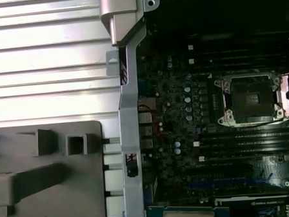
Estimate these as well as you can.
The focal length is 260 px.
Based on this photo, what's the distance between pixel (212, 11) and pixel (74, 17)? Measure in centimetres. 23.7
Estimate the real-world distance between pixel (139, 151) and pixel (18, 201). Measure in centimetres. 14.1
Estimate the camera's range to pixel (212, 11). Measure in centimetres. 27.0
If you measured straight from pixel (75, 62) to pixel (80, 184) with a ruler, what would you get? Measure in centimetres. 18.8
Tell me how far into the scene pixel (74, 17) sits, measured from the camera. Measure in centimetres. 41.4
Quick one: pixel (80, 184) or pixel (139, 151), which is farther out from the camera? pixel (80, 184)
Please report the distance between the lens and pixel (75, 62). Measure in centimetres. 40.6
